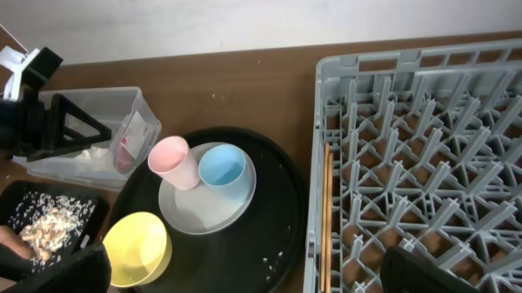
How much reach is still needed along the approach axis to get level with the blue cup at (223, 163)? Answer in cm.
35.9 centimetres
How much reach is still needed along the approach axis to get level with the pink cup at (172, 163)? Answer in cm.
38.3 centimetres
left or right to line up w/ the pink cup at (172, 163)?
left
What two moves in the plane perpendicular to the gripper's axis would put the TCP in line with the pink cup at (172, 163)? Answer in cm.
left 12.6 centimetres, down 15.3 centimetres
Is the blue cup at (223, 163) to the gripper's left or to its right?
left
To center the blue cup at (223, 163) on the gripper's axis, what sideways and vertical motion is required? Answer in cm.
left 3.3 centimetres, down 14.0 centimetres
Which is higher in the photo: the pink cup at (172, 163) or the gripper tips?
the pink cup at (172, 163)
